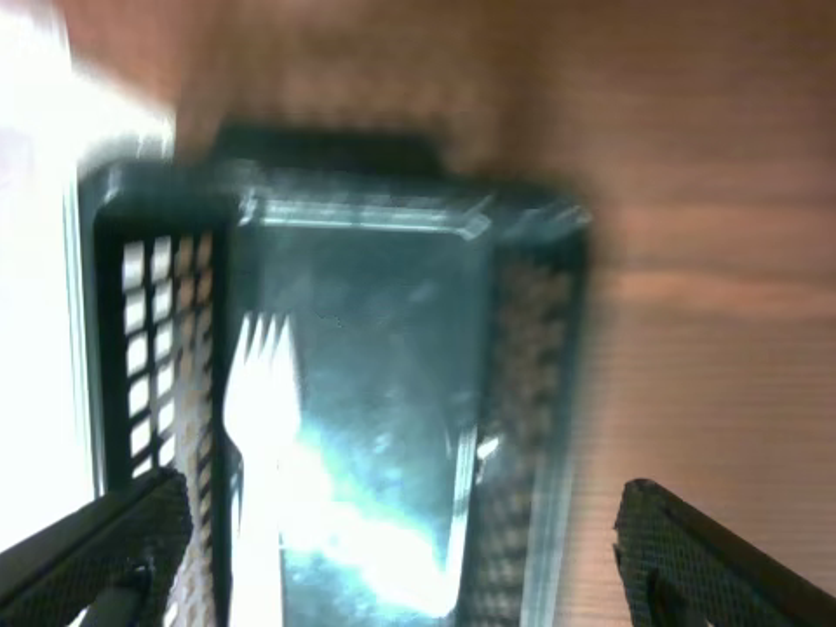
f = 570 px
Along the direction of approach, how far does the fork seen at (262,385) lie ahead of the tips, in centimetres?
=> 11.8 cm
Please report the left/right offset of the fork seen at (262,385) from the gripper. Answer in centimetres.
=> Left 5.5 cm
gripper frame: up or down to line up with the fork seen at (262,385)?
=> Down
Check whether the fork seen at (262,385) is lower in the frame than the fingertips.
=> No
